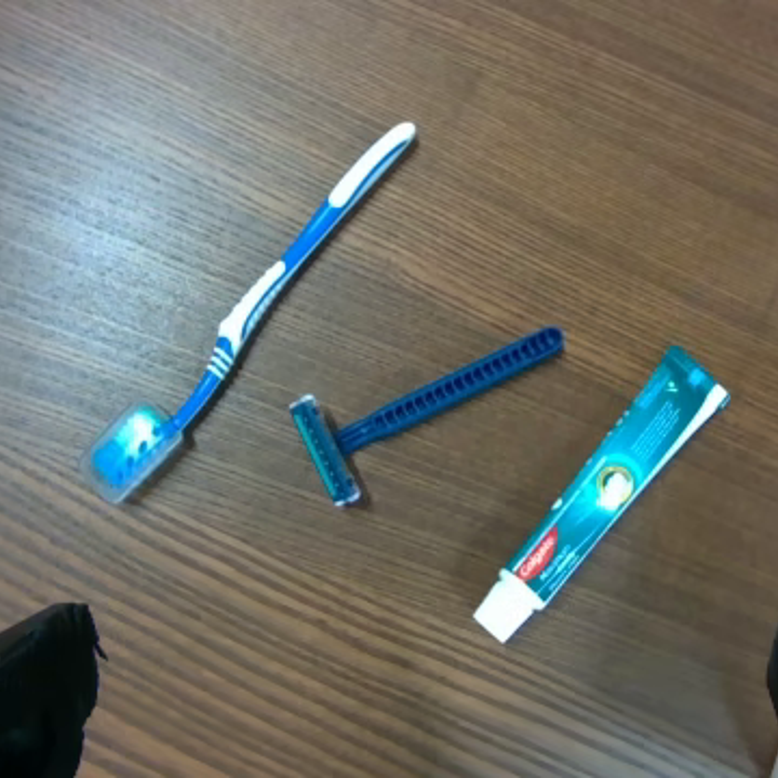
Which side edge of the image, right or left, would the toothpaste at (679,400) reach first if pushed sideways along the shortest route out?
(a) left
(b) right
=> (b)
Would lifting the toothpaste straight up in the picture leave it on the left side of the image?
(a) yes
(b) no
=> (b)
